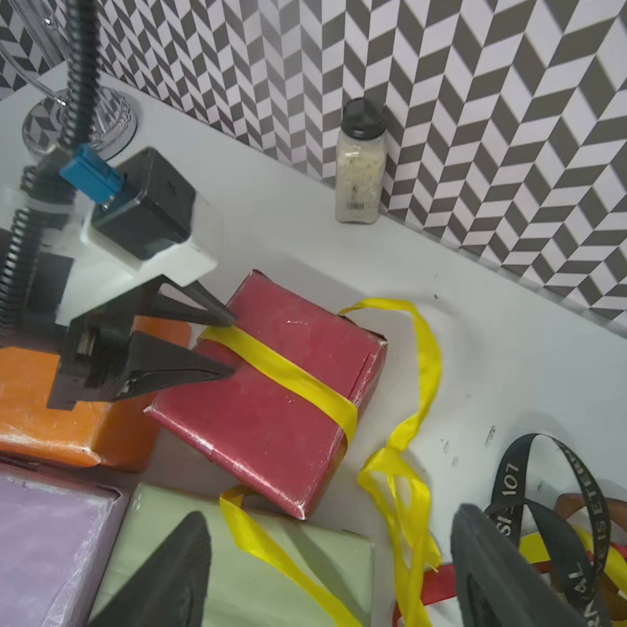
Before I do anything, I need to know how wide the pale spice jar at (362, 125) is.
Close to 5.1 cm.
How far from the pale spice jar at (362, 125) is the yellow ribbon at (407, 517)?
About 34.3 cm, straight-line.
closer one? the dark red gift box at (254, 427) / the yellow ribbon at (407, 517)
It looks like the dark red gift box is nearer.
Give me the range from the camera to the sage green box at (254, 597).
Close to 21.8 cm.
